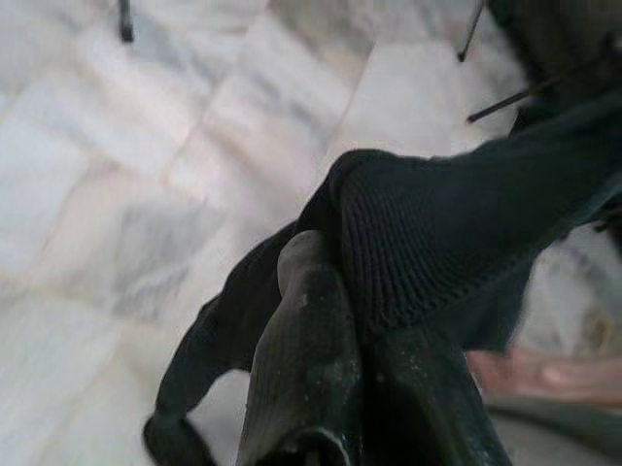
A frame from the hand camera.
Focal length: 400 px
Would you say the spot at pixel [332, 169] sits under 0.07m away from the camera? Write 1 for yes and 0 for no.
0

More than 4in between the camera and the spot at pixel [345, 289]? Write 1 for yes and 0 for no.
0

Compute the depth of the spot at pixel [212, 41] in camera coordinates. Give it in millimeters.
roughly 868mm

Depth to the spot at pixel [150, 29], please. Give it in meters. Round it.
roughly 0.81m

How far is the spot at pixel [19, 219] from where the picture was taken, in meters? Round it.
roughly 0.58m

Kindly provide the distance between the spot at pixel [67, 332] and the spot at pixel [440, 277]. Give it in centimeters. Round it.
roughly 64cm

